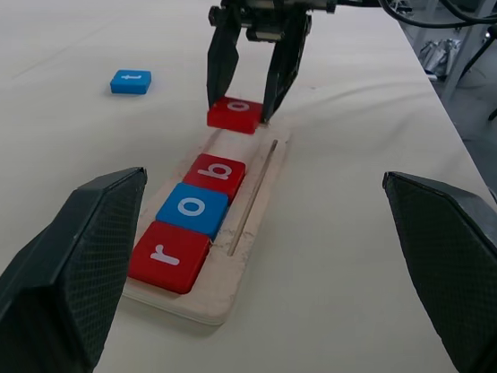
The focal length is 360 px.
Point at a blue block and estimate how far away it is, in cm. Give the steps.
Pixel: (196, 209)
Edges: (167, 199), (223, 218)
Apparent size = sqrt((223 - 167)^2 + (218 - 199)^2) = 59 px
True size ≈ 3.1 cm
Depth = focal length * true size / apparent size = 360 * 3.1 / 59 = 18.9 cm
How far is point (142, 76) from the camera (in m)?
0.314
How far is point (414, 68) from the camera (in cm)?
40.0
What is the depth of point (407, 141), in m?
0.277
